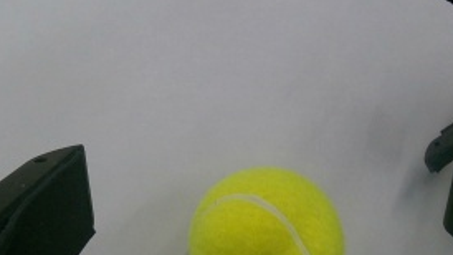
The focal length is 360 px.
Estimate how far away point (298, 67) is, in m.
0.257
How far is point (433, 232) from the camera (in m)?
0.219
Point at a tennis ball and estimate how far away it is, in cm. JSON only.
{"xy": [265, 247], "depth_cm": 12.7}
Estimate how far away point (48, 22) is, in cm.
22.8
